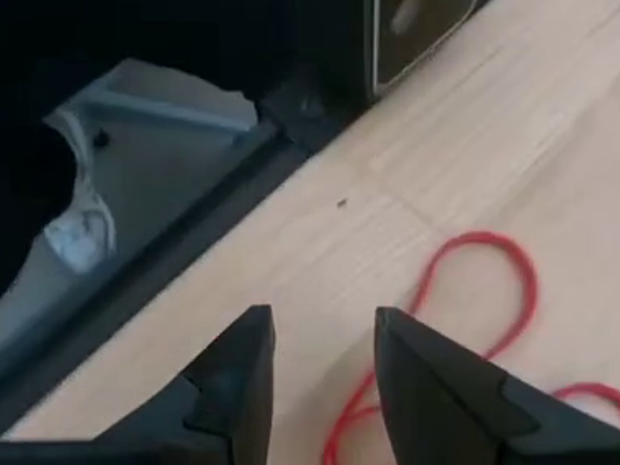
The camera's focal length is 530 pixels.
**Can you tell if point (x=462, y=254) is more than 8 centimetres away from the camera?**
Yes.

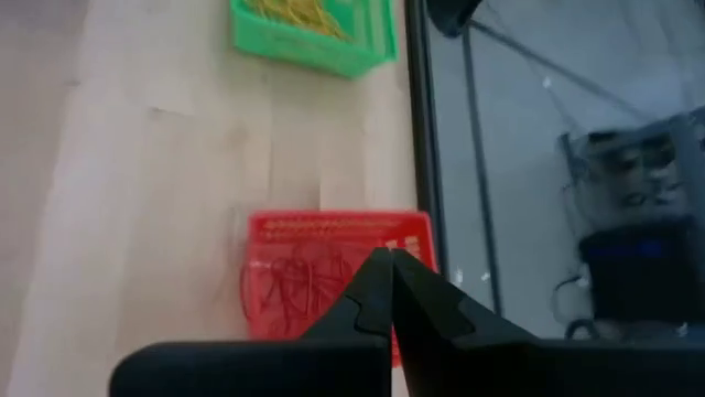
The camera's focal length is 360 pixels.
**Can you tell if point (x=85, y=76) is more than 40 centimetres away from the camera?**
No.

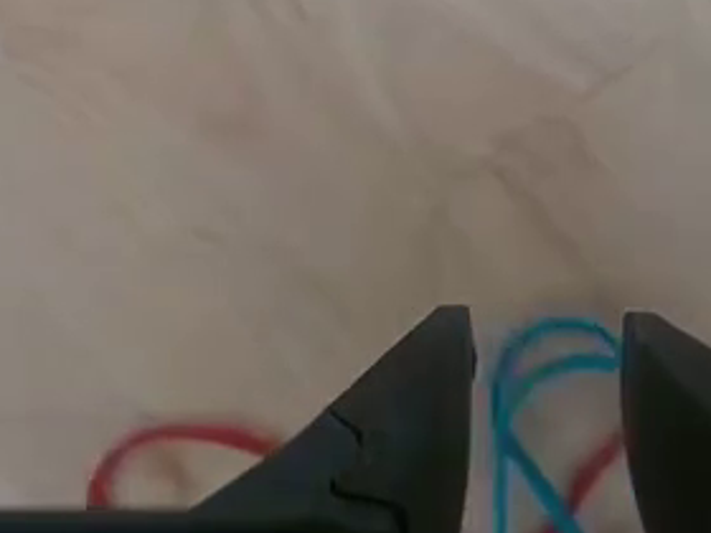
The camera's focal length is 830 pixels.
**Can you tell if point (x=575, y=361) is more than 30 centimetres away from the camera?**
No.

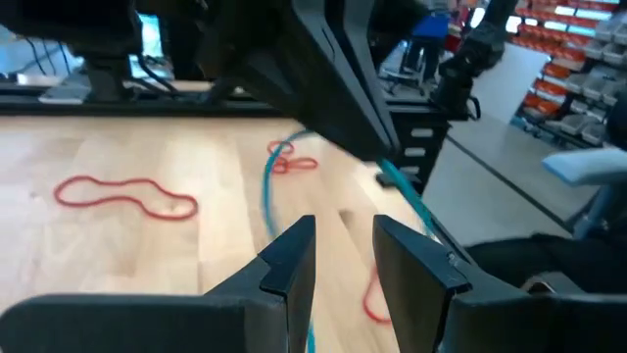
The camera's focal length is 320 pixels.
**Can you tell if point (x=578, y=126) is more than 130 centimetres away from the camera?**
Yes.

